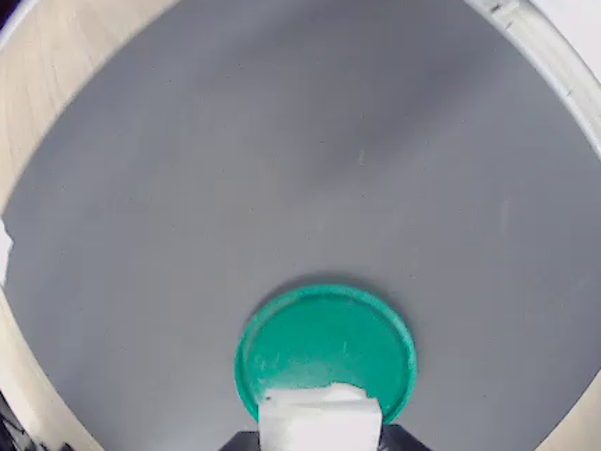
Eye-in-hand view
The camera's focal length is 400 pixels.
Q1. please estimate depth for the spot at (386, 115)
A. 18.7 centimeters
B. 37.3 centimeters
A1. A

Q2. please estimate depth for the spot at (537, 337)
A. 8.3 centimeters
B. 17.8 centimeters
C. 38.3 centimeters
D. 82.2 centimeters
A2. B

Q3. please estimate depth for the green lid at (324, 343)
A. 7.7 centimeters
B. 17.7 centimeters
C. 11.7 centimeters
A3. B

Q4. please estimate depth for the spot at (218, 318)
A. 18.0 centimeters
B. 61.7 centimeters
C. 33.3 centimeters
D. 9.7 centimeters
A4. A

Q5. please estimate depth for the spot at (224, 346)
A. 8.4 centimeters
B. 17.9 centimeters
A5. B

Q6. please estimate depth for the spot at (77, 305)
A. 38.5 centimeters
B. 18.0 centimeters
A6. B

